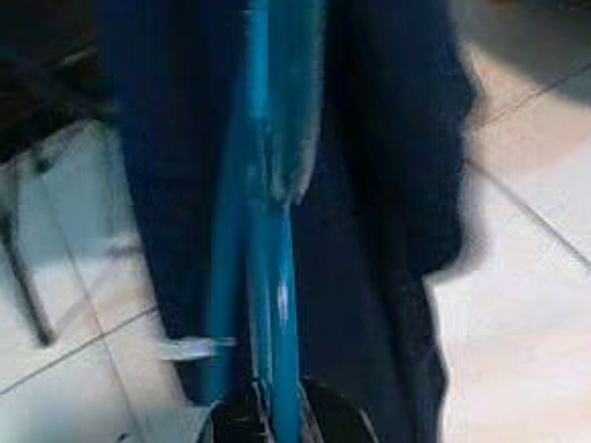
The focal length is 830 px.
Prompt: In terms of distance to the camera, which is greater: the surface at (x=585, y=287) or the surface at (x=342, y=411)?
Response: The surface at (x=585, y=287).

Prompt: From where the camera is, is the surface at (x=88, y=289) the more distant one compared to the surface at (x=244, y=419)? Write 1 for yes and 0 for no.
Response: 1

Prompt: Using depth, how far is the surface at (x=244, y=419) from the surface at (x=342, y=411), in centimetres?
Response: 1.1 cm.

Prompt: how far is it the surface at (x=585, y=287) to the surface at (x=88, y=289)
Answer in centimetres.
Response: 70.2 cm.

